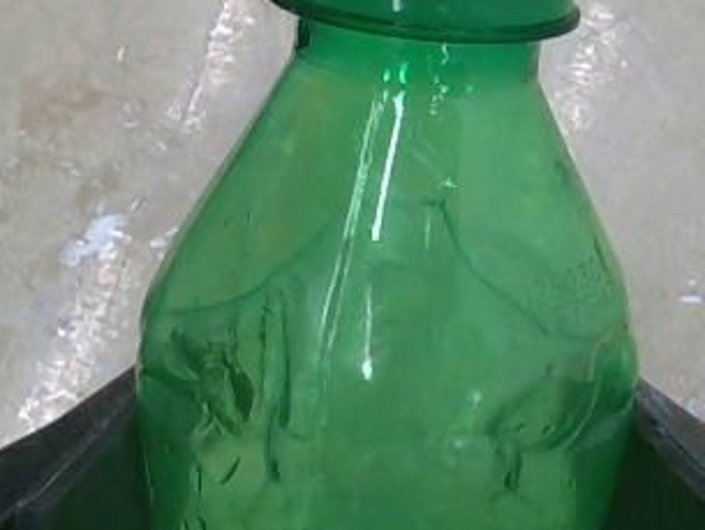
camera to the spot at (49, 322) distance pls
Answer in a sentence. The spot at (49, 322) sits about 25.3 centimeters away.
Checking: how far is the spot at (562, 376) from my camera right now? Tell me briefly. Somewhere near 9.8 centimeters.
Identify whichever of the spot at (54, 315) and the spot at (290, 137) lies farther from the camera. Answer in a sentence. It would be the spot at (54, 315).
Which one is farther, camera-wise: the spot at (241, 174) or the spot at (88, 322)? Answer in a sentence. I think the spot at (88, 322).
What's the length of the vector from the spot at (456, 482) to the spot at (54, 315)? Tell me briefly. approx 18.4 centimeters
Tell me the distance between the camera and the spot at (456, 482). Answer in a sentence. I'd say 9.5 centimeters.
